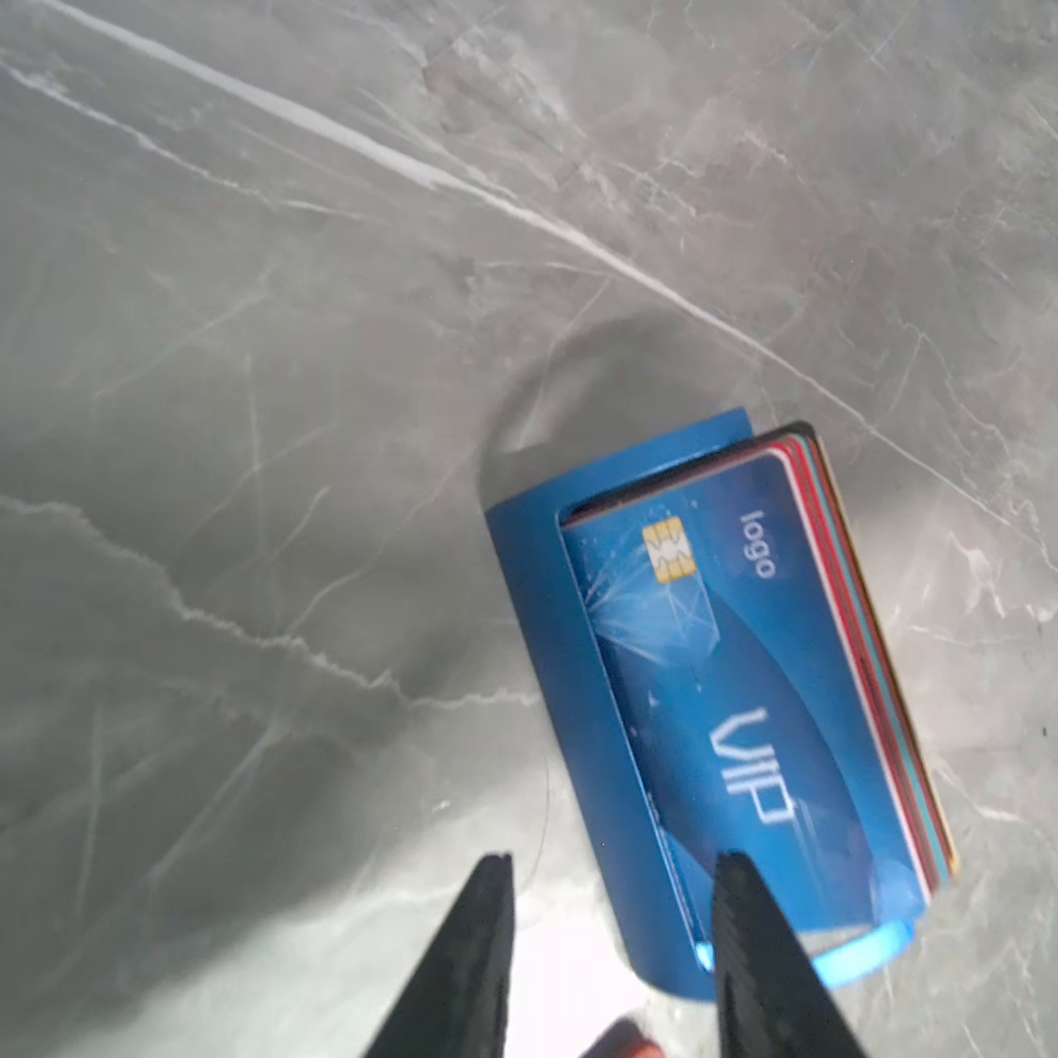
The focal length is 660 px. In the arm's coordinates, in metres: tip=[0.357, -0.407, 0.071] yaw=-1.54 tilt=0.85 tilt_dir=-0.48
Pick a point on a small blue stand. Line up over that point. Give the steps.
Small blue stand: pixel (538, 622)
Where the gripper would land: (485, 829)
Gap right in the picture ~ 0.007 m
Gap up in the picture ~ 0.040 m
Picture right, in the arm's axes = (cos(yaw), sin(yaw)) = (cos(-1.54), sin(-1.54)) = (0.031, -1.000)
Picture up, in the arm's axes = (-sin(yaw), cos(yaw)) = (1.000, 0.031)
Move = gap right * picture right + gap up * picture up = 0.007 * (0.031, -1.000) + 0.040 * (1.000, 0.031) = (0.040, -0.006) m
Target = tip + move = (0.357, -0.407) + (0.040, -0.006) = (0.397, -0.413) m
Length of the move = sqrt(0.040**2 + (-0.006)**2) = 0.040 m
Lined up already (within 0.02 m)? 0.040 >= 0.02, so no
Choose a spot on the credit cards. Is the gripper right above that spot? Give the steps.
Credit cards: pixel (744, 663)
Where the gripper would land: (485, 829)
Gap right in the picture ~ 0.037 m
Gap up in the picture ~ 0.031 m
Picture right, in the arm's axes = (cos(yaw), sin(yaw)) = (cos(-1.54), sin(-1.54)) = (0.031, -1.000)
Picture up, in the arm's axes = (-sin(yaw), cos(yaw)) = (1.000, 0.031)
Move = gap right * picture right + gap up * picture up = 0.037 * (0.031, -1.000) + 0.031 * (1.000, 0.031) = (0.032, -0.036) m
Target = tip + move = (0.357, -0.407) + (0.032, -0.036) = (0.389, -0.443) m
Length of the move = sqrt(0.032**2 + (-0.036)**2) = 0.048 m
Lined up (within 0.02 m)? 0.048 >= 0.02, so no
